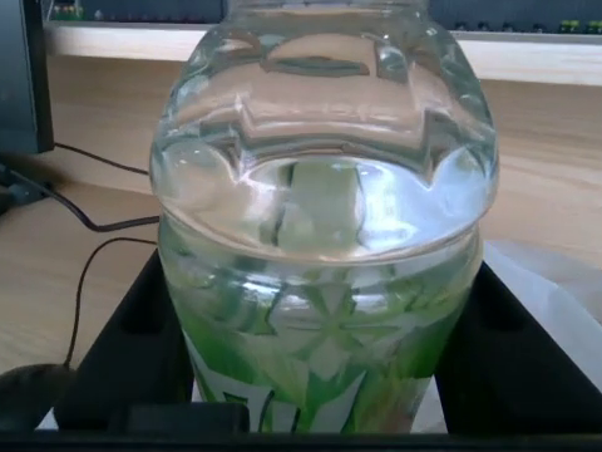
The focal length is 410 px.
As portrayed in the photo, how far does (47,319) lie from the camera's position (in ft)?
0.898

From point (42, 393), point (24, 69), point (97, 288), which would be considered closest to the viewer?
point (42, 393)

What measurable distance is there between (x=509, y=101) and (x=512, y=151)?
0.039 meters

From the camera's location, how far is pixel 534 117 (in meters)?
0.319

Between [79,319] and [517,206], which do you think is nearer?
[79,319]

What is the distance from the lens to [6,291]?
0.972ft

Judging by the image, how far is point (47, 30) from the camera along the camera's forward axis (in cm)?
26.8

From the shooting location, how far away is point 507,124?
32.6cm

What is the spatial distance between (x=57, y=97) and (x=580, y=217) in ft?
1.633

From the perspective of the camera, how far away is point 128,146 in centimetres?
42.2

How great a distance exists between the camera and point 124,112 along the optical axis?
40.2 cm

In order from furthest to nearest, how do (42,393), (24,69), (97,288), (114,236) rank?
(114,236)
(97,288)
(24,69)
(42,393)

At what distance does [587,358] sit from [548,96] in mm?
204

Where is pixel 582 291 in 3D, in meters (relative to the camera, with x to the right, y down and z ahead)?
(0.132, 0.031, 0.202)

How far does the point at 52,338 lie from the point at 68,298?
42mm

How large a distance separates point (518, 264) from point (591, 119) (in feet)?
0.558

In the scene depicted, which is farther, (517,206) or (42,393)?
(517,206)

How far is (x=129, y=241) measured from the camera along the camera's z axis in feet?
1.186

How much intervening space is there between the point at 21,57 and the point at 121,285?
16.8 centimetres

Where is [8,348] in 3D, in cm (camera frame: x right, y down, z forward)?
(-18.7, 7.8, 24.9)

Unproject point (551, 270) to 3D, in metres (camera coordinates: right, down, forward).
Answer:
(0.122, 0.022, 0.209)

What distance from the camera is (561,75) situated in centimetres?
21.5

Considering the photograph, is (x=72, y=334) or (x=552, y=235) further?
(x=552, y=235)
